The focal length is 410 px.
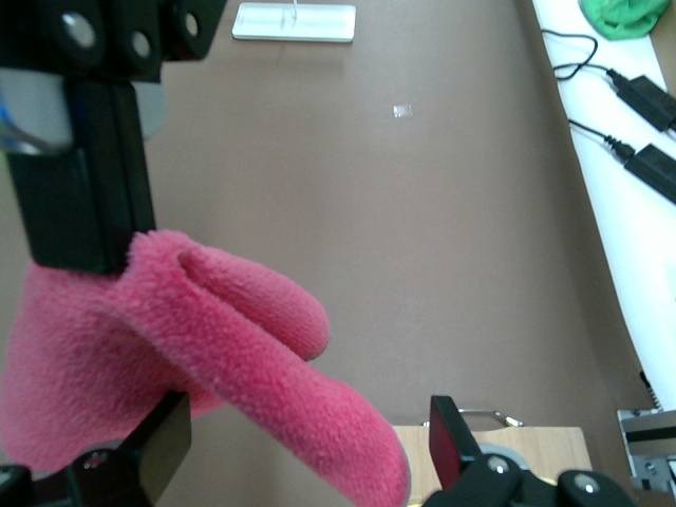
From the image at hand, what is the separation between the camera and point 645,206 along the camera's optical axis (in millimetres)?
604

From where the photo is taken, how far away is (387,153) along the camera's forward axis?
655 mm

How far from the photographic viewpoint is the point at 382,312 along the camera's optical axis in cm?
52.8

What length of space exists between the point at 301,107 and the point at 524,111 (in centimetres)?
38.5

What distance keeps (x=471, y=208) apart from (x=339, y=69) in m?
0.370

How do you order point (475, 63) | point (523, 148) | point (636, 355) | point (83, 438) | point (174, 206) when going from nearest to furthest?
1. point (83, 438)
2. point (636, 355)
3. point (174, 206)
4. point (523, 148)
5. point (475, 63)

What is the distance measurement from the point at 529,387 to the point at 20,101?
0.528 meters

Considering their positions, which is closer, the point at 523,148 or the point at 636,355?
the point at 636,355

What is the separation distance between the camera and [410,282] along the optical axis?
54.8 centimetres

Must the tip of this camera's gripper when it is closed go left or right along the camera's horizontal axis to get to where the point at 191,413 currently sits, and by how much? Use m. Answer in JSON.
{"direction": "left", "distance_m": 0.045}

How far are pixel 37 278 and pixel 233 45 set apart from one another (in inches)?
31.62

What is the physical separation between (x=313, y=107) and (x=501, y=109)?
1.066 ft

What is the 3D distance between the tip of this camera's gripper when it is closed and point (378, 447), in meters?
0.050

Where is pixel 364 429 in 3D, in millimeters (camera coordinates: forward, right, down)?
(118, 7, 51)

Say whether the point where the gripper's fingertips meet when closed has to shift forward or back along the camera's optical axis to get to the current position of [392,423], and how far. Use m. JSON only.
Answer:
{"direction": "forward", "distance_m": 0.300}

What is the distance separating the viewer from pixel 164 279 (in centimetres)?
10.5

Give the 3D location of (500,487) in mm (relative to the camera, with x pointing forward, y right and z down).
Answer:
(96, 38, 55)

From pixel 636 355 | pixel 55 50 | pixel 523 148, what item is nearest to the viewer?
pixel 55 50

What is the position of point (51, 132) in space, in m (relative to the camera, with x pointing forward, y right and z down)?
(0.090, -0.064, -0.027)

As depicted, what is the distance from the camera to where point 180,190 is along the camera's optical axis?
2.040ft

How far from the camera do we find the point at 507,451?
0.441m

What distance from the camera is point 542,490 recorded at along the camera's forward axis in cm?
10.1

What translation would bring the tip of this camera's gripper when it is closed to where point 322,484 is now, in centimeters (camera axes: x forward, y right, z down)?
(27.3, -0.8, 18.7)

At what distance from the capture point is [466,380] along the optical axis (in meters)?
0.487

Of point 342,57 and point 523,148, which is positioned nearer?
point 523,148

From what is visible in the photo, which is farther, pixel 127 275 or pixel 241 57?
pixel 241 57

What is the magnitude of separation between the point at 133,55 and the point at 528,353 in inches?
20.47
